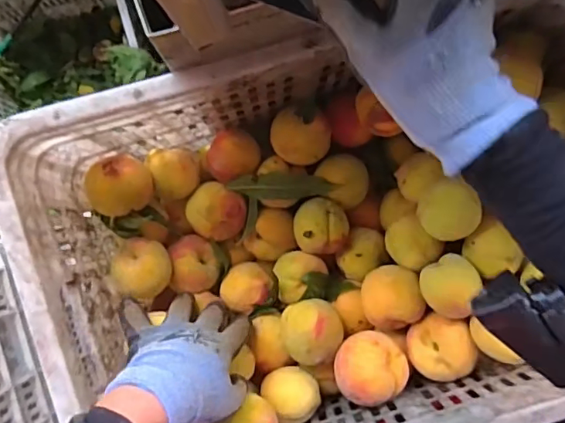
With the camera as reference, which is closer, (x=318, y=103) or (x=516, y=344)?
(x=516, y=344)

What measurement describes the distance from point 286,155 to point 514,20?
265mm

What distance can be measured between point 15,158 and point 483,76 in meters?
0.36

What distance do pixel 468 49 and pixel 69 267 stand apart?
0.38m

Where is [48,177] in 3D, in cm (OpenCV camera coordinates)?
(-21.1, -3.1, 48.6)

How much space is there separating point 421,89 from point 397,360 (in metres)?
0.34

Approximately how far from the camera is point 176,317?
494 millimetres

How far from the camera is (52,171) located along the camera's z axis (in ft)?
1.63

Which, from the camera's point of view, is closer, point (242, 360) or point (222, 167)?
point (242, 360)

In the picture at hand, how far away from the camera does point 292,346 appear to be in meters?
0.52

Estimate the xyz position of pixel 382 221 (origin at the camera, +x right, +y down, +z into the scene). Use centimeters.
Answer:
(11.6, 1.2, 60.0)

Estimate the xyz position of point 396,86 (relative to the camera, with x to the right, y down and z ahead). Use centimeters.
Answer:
(5.8, -6.3, 26.0)

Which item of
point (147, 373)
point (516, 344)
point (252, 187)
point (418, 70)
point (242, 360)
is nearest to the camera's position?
point (418, 70)

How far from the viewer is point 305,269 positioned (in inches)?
22.25

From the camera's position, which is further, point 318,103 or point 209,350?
point 318,103

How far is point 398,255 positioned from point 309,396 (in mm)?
169

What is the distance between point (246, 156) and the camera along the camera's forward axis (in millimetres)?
585

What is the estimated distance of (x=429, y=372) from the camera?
0.51 meters

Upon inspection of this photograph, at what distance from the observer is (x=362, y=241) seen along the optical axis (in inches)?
22.73

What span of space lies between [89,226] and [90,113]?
0.17m

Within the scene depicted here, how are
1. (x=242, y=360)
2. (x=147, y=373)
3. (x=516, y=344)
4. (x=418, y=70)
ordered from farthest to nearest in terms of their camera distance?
(x=242, y=360) > (x=147, y=373) > (x=516, y=344) > (x=418, y=70)

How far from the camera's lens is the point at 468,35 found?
0.25 meters

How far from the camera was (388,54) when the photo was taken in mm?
253
